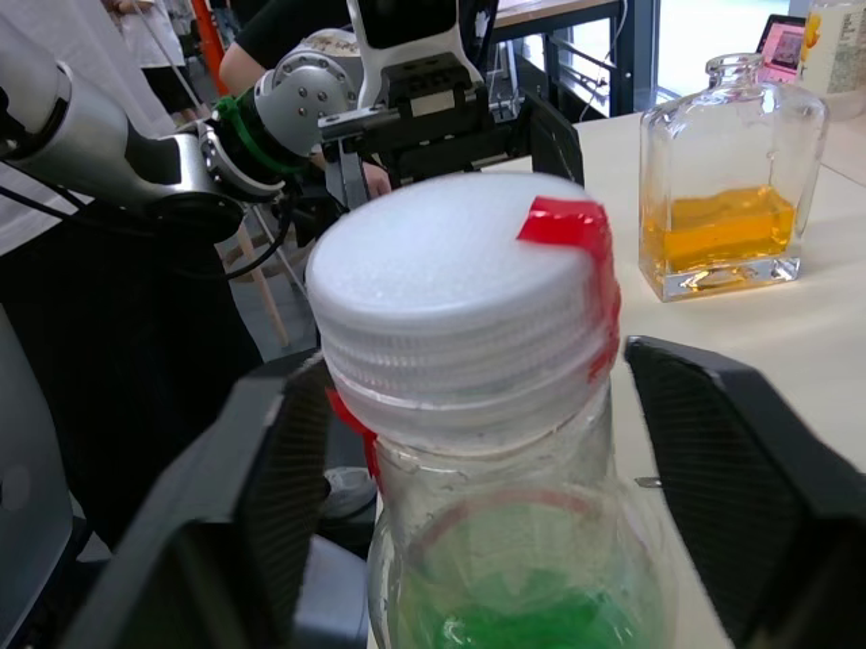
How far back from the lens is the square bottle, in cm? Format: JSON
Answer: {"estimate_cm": 32.3}
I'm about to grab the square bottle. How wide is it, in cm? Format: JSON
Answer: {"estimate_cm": 10.4}
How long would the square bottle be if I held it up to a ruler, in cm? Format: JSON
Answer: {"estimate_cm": 14.8}
